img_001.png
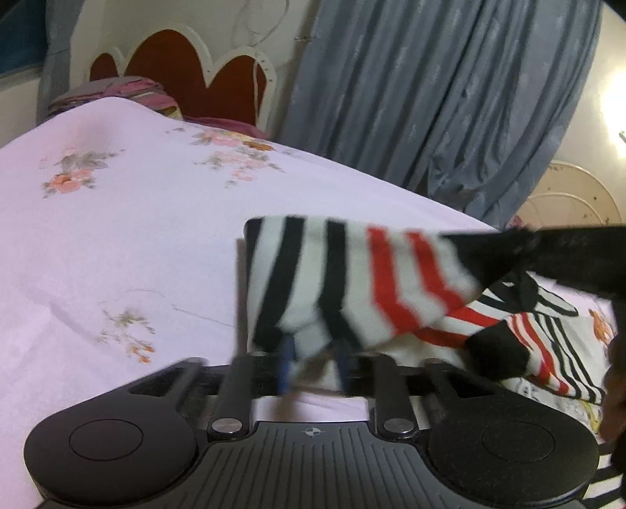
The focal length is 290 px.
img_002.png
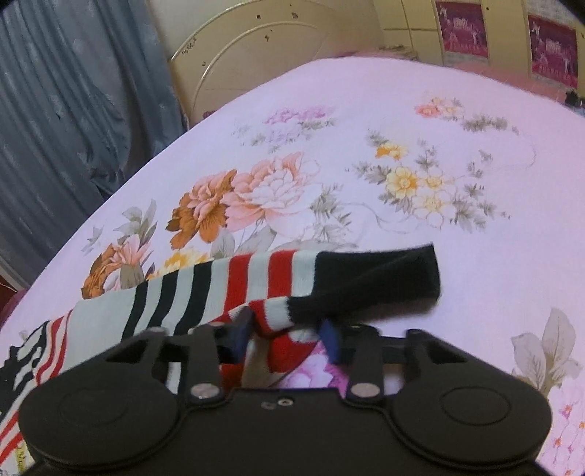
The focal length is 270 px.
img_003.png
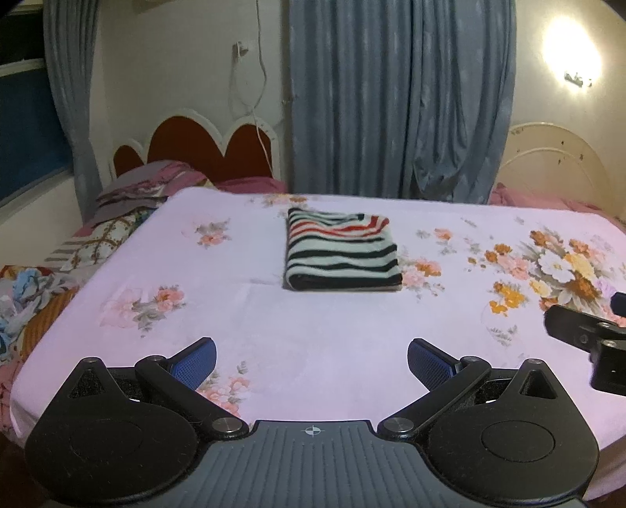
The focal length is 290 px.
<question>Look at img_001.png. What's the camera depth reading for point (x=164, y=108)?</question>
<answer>It's 109.0 centimeters away.</answer>
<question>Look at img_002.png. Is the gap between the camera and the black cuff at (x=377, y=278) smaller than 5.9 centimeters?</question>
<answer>No</answer>
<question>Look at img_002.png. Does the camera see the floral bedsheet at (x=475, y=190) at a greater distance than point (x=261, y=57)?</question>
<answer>No</answer>
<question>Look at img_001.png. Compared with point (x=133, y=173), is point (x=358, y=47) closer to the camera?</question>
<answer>No</answer>
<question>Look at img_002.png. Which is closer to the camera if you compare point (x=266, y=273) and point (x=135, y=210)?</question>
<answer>Point (x=266, y=273) is nearer.</answer>
